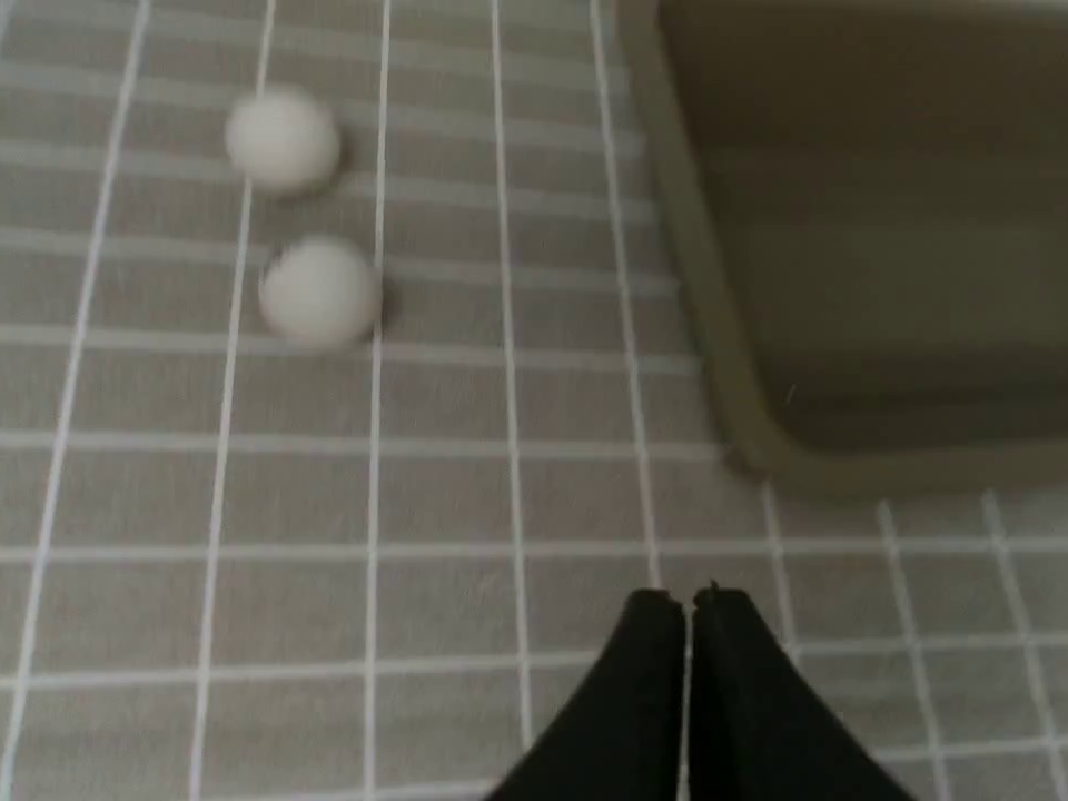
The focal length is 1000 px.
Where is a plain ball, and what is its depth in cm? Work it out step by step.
Location: (282, 131)
Endpoints: (231, 158), (335, 123)
Span in the image = sqrt((335 - 231)**2 + (158 - 123)**2) = 110 px
Real span ~ 4.4 cm
Distance = focal length * real span / span in the image = 1000 * 4.4 / 110 = 40.0 cm
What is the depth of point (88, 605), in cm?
31.2
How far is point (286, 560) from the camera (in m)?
0.337
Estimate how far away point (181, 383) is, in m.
0.358
